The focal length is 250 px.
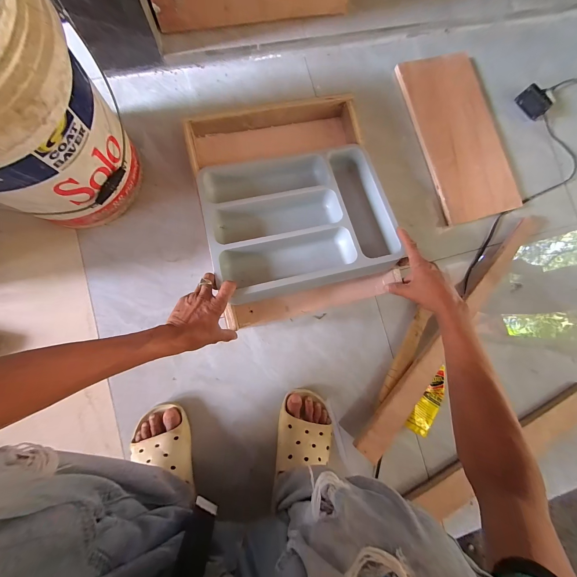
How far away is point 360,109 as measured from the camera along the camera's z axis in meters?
0.621

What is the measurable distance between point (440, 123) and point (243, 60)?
51.2cm

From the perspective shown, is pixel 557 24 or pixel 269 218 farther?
pixel 557 24

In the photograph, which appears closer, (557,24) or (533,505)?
(533,505)

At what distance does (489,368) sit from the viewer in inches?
13.68

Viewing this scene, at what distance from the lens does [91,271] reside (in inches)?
20.40

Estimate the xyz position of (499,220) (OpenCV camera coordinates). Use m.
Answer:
(0.548, -0.176, 0.643)

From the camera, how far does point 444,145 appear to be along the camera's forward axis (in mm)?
625

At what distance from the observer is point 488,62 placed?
0.684 metres

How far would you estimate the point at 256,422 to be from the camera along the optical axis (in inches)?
20.89

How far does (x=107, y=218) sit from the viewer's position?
0.525m

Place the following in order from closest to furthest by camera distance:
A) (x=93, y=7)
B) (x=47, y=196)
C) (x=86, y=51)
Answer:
(x=47, y=196) < (x=93, y=7) < (x=86, y=51)

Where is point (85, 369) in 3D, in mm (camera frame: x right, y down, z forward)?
(-219, 87, 267)

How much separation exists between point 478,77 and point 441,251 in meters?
0.493

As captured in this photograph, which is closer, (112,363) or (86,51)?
(112,363)

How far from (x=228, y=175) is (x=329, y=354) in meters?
0.444

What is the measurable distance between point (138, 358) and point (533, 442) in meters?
0.850

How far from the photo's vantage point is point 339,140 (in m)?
0.602

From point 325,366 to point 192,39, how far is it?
2.661 ft

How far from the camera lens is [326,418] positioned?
51.7 centimetres

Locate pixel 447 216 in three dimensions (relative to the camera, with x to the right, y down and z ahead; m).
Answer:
(0.393, -0.177, 0.611)

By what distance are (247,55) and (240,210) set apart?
418mm

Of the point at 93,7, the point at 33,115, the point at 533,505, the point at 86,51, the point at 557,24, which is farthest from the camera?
the point at 557,24
